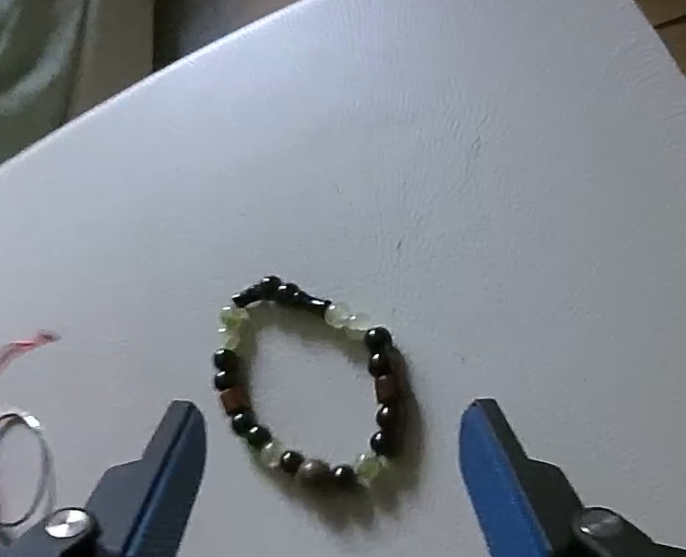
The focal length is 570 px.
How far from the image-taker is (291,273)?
179 mm

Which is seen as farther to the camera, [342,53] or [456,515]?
[342,53]

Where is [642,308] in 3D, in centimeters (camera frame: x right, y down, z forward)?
(7.7, 0.8, 13.3)

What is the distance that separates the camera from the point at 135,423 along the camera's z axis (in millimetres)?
184

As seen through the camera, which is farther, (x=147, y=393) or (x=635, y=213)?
(x=147, y=393)

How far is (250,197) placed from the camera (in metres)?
0.20

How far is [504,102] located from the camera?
16.7 cm

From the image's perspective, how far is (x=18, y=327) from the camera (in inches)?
8.85

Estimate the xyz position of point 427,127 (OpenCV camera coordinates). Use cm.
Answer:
(2.7, -4.8, 17.6)

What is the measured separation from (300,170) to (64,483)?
147 millimetres

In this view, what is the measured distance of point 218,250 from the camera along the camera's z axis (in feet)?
0.64

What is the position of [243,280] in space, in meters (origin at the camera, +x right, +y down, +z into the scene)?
(-0.033, 0.001, 0.185)

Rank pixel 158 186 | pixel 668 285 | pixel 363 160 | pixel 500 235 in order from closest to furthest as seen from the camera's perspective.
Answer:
pixel 668 285 < pixel 500 235 < pixel 363 160 < pixel 158 186

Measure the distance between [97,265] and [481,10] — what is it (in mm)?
177

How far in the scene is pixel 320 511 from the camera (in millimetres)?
151

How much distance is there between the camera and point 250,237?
0.19 meters

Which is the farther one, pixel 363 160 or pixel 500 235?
pixel 363 160

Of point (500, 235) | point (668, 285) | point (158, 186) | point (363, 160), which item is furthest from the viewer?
point (158, 186)

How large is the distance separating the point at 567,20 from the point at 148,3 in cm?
87.6

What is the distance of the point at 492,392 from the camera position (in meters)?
0.14

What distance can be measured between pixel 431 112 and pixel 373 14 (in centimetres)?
5.6

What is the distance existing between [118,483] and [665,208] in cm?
14.6

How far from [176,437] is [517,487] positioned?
0.06 meters
